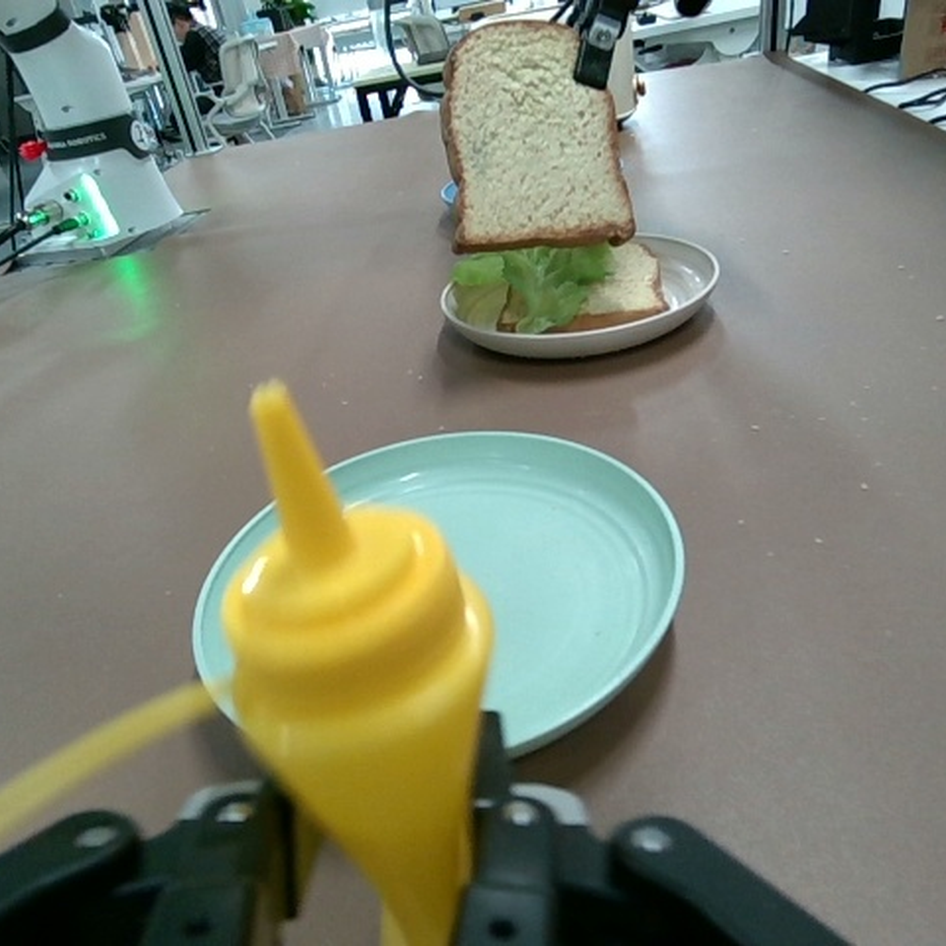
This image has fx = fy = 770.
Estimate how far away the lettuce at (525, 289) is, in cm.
57.8
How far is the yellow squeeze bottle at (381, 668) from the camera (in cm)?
10.5
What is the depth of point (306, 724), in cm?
9.6
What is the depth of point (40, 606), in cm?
37.5
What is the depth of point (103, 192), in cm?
97.6
